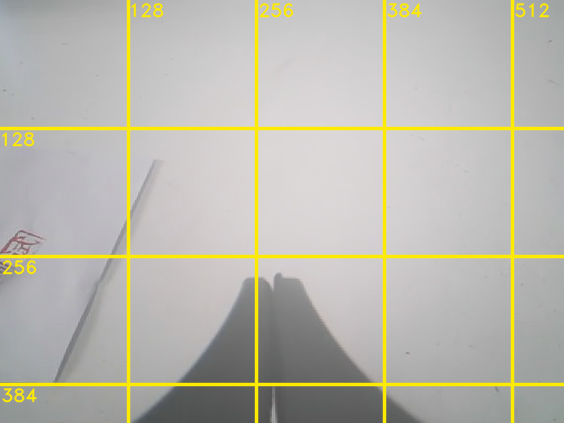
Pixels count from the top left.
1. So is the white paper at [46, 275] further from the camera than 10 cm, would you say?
yes
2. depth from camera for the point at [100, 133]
around 33.4 cm
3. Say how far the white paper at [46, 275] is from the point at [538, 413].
around 22.3 cm
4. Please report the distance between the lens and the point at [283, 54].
around 41.8 cm
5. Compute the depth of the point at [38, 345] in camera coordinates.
around 22.7 cm
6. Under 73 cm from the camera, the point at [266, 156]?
yes
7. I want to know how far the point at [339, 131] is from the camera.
around 34.5 cm
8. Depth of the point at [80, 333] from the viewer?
around 23.2 cm
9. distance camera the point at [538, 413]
around 21.6 cm
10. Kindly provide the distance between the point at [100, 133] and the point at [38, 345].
around 15.3 cm
